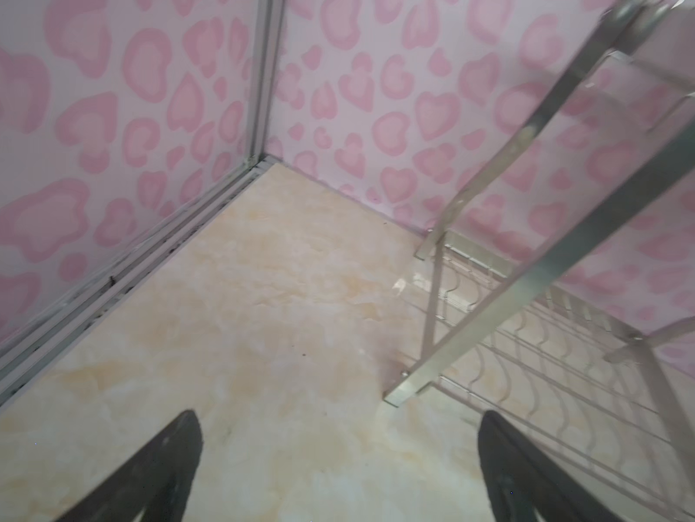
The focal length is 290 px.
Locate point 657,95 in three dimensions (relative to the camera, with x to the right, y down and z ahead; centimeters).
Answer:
(41.7, -20.8, 41.0)

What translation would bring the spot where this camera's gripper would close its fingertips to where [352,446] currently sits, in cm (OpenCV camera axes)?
(1.0, 12.9, 20.9)

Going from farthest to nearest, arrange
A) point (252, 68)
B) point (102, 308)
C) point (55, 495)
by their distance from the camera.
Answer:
point (252, 68) > point (102, 308) > point (55, 495)

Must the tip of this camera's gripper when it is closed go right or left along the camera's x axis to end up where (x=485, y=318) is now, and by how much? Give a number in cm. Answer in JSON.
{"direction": "right", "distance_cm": 11.4}

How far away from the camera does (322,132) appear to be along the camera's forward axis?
1.844 ft

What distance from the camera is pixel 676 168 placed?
0.487 feet

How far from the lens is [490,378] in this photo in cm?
42.0

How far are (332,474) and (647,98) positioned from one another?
1.956 feet

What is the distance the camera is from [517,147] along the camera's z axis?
340 mm

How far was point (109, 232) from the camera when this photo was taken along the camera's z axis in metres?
0.359

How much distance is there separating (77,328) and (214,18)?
0.388 metres

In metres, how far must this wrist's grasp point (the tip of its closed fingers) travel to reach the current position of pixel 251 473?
0.224

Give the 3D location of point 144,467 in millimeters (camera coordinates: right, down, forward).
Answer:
(-49, 47, 68)

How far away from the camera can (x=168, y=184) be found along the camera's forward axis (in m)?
0.428

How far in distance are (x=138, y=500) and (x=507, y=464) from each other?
0.092 metres

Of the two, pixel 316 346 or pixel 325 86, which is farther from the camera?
pixel 325 86

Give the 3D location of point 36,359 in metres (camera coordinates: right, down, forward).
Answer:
(-0.297, 0.088, 0.266)

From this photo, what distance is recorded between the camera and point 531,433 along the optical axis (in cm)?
38.6

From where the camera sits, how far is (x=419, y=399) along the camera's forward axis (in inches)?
14.25

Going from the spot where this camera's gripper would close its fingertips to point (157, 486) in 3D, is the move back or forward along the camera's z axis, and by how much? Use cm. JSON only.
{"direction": "back", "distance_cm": 2.3}

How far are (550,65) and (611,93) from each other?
0.302ft

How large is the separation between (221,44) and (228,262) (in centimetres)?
29.0

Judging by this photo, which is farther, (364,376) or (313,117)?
(313,117)

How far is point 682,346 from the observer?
60.9cm

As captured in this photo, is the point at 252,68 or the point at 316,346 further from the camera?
the point at 252,68

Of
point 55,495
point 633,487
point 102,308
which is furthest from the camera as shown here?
point 633,487

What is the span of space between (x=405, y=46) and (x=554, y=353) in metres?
0.523
